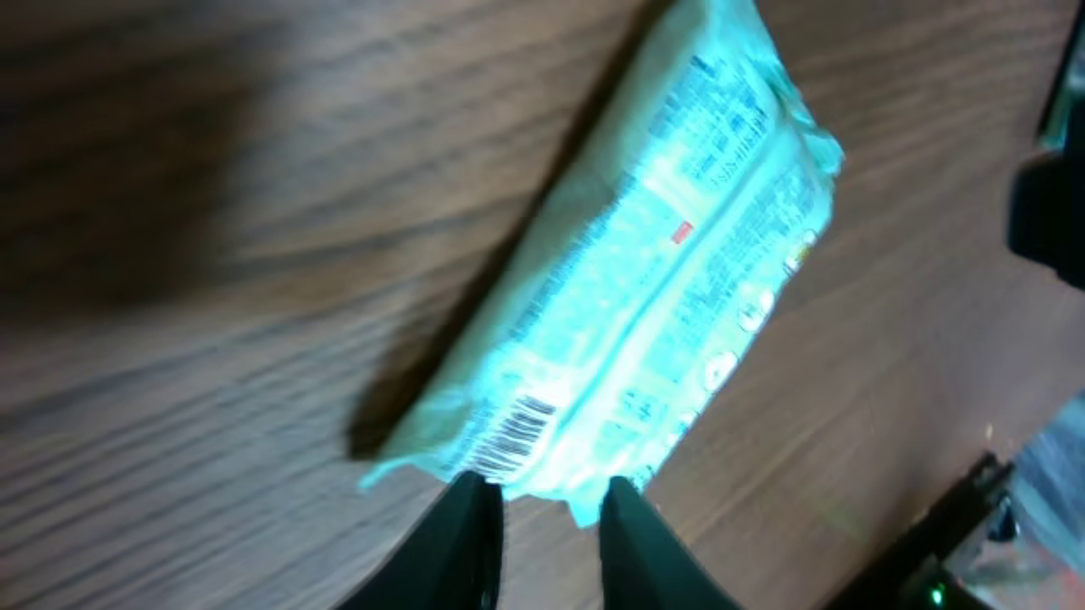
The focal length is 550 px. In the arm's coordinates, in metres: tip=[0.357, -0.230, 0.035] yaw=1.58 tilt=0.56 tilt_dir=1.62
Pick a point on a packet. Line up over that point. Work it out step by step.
Packet: pixel (594, 358)
Where the gripper would land: (470, 418)
Error right in the picture ≈ 0.028 m
Error up in the picture ≈ 0.008 m
Picture right, in the arm's axes = (cos(yaw), sin(yaw)) = (cos(1.58), sin(1.58)) = (-0.009, 1.000)
Picture up, in the arm's axes = (-sin(yaw), cos(yaw)) = (-1.000, -0.009)
Move = error right × picture right + error up × picture up = 0.028 × (-0.009, 1.000) + 0.008 × (-1.000, -0.009) = (-0.008, 0.028) m
Target = tip + move = (0.357, -0.230) + (-0.008, 0.028) = (0.349, -0.202) m
Length of the move = √((-0.008)² + 0.028²) = 0.029 m
Lined up before the move (within 0.02 m)? 0.029 ≥ 0.02, so no
